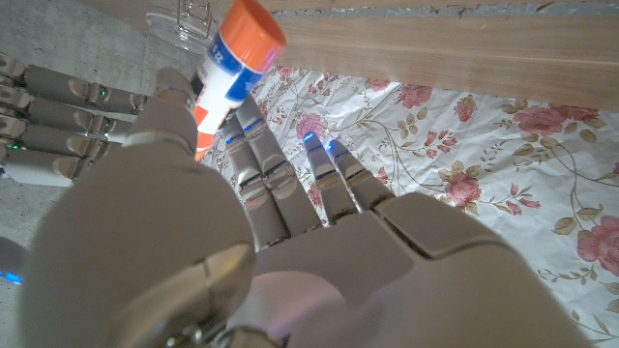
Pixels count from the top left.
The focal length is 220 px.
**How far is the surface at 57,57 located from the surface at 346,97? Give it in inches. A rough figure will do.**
31 in

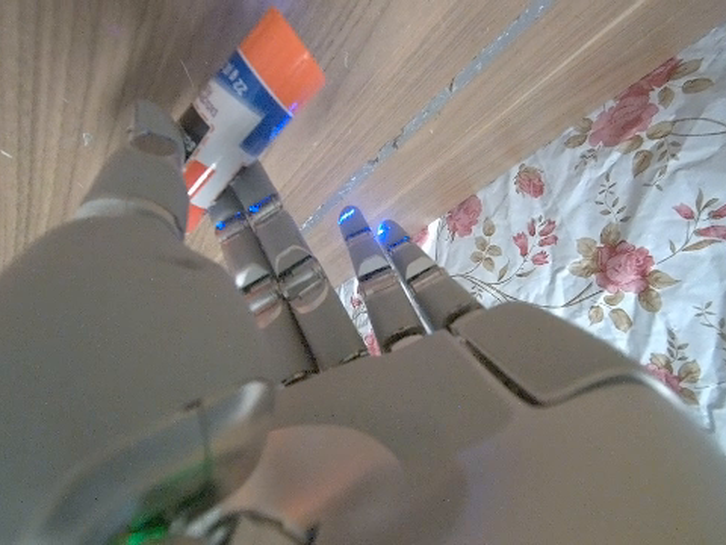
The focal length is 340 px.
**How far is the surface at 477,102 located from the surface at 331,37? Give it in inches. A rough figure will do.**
7 in

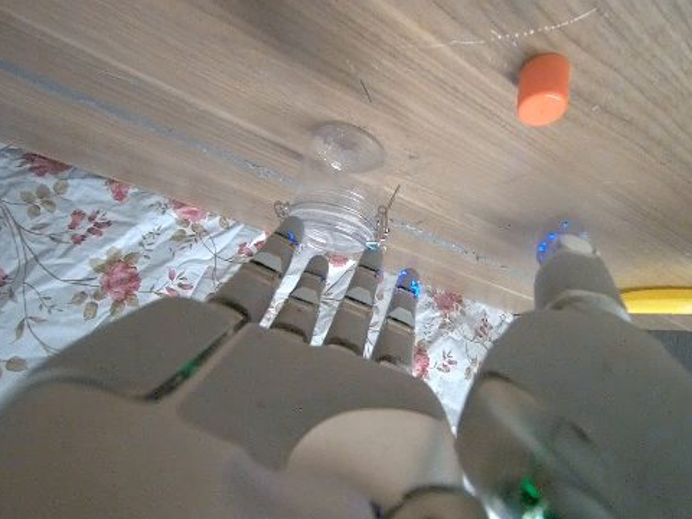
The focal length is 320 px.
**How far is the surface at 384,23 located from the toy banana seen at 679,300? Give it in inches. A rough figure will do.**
21 in

